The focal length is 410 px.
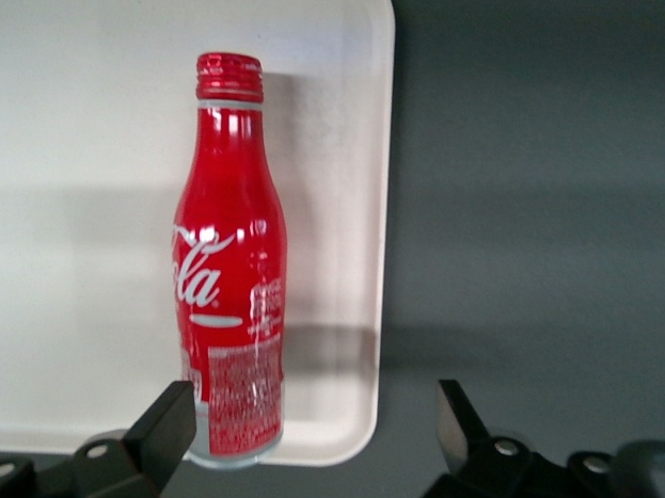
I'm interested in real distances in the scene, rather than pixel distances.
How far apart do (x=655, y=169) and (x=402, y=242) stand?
135 mm

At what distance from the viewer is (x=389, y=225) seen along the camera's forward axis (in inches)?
8.65

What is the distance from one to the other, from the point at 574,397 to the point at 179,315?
0.734ft

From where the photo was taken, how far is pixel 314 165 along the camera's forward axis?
0.699 feet

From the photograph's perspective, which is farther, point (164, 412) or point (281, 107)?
point (281, 107)

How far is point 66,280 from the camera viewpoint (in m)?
0.232

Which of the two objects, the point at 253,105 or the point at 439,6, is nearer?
the point at 253,105

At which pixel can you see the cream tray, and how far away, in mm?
(86, 150), 215 mm

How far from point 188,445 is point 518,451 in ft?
0.333

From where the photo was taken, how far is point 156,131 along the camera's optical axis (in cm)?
21.2

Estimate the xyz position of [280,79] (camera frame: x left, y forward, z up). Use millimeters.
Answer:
(26, 204, 85)

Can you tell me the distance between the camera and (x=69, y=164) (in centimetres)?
21.7

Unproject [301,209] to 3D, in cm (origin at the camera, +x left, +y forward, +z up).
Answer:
(1.6, 21.8, 2.1)

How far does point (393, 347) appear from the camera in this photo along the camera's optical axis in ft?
0.771

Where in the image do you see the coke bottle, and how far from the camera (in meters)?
(227,278), 0.173 meters

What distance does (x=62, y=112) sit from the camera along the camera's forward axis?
0.693 feet

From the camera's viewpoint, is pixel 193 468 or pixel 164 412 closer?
pixel 164 412

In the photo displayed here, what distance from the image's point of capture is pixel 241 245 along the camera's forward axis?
172 mm

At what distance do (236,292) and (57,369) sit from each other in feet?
0.499
